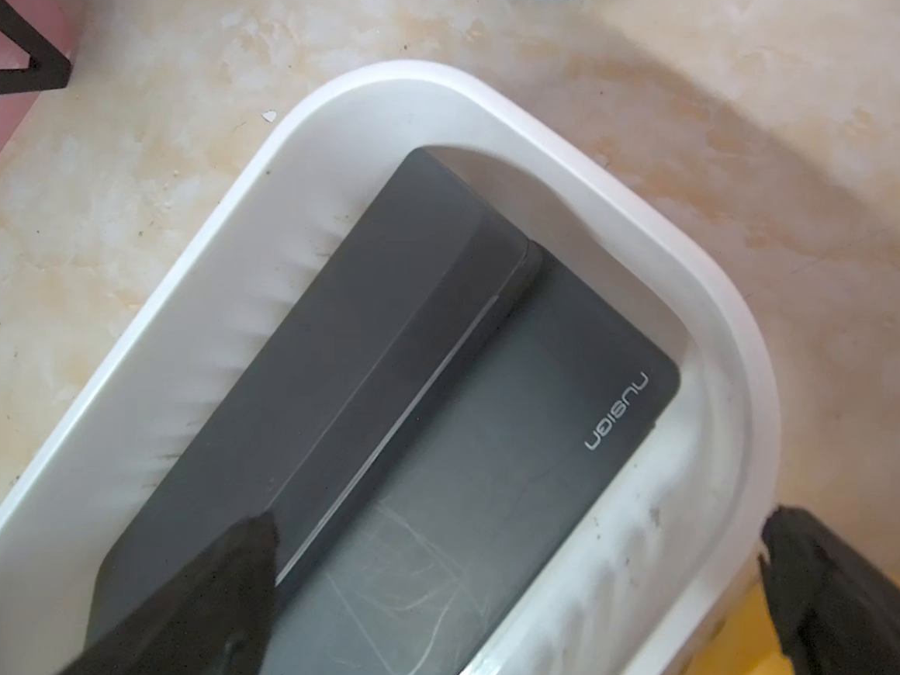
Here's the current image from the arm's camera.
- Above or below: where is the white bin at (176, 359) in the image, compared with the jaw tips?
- Above
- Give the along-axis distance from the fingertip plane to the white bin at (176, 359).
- 8.0 centimetres
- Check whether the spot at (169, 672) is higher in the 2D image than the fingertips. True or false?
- False
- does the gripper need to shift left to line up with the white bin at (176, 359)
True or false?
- True
